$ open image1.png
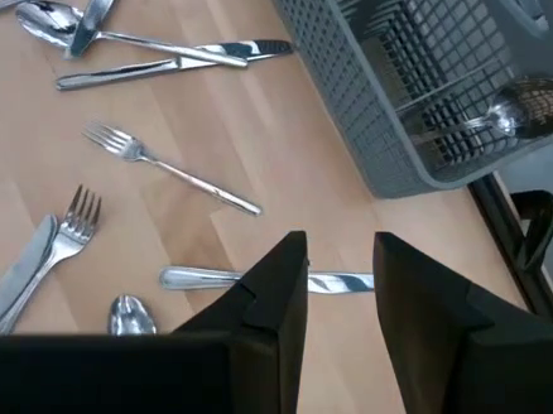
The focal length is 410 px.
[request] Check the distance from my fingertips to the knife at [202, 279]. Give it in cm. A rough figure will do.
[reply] about 28 centimetres
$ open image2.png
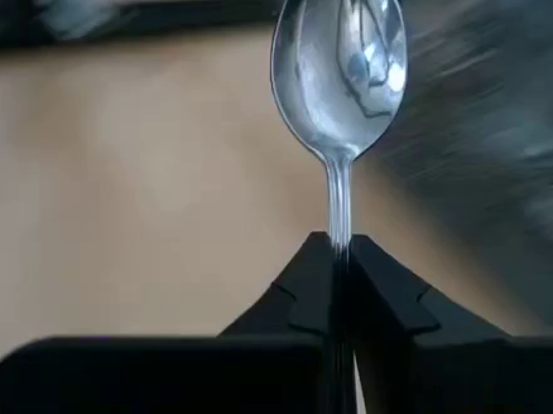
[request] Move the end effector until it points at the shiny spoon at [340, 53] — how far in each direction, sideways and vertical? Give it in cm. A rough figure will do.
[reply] 0 centimetres left and 5 centimetres up
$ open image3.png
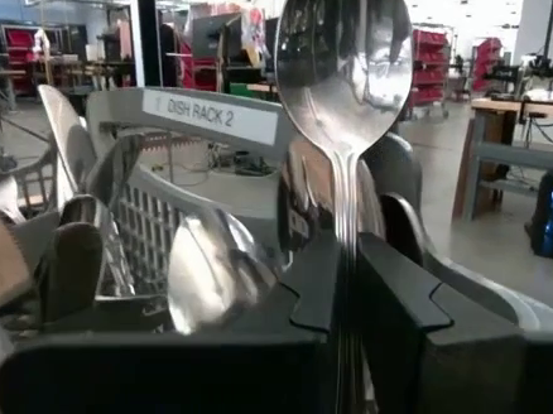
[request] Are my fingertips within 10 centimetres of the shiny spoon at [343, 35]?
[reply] yes
